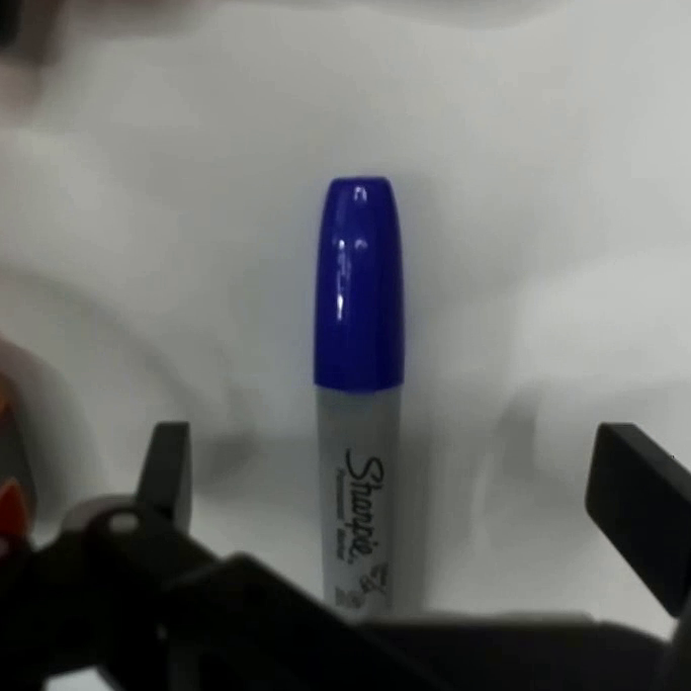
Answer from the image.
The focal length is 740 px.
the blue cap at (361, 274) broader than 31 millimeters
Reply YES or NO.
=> NO
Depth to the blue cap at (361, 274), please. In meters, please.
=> Depth: 0.161 meters.
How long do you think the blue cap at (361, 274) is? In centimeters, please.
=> around 4.7 centimeters
